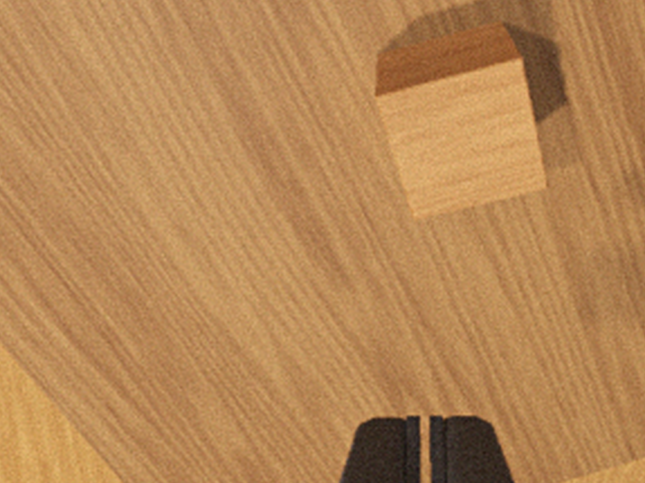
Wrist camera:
[request] what's the real distance the block at (459, 120) to the spot at pixel (531, 243)
Report lengths in millimetres. Return JSON.
[reply] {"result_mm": 88}
[request] Guess how far the block at (459, 120) is from the lens. Report lengths in millimetres. Return JSON.
[reply] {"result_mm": 197}
[request] Under 340 mm from the camera, the spot at pixel (551, 230)? Return JSON.
[reply] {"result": true}
